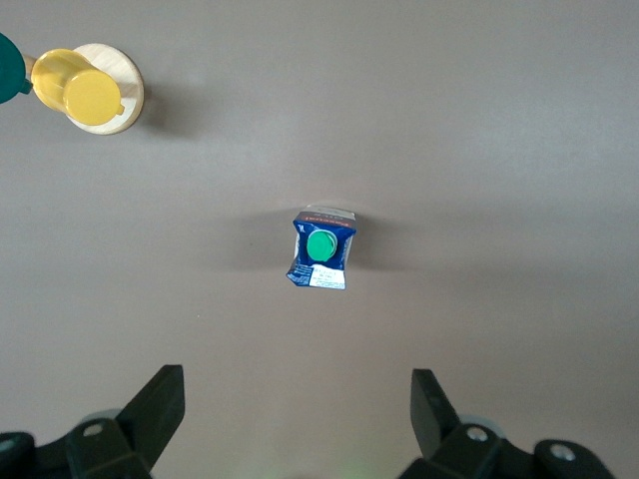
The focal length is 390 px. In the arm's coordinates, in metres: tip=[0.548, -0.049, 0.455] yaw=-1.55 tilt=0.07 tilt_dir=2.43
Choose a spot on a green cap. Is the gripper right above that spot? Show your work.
Green cap: at (322, 241)
Spot straight below the gripper: (324, 267)
Error right in the picture: about -0.001 m
Error up in the picture: about 0.027 m
Picture right, in the arm's axes = (cos(yaw), sin(yaw)) = (cos(-1.55), sin(-1.55)) = (0.021, -1.000)
Picture up, in the arm's axes = (-sin(yaw), cos(yaw)) = (1.000, 0.021)
Move = error right * picture right + error up * picture up = -0.001 * (0.021, -1.000) + 0.027 * (1.000, 0.021) = (0.027, 0.002) m
New position = tip + move = (0.548, -0.049) + (0.027, 0.002) = (0.575, -0.047) m
Length of the move = sqrt(0.027^2 + 0.002^2) = 0.027 m
Lined up (within 0.02 m)? 0.027 >= 0.02, so no
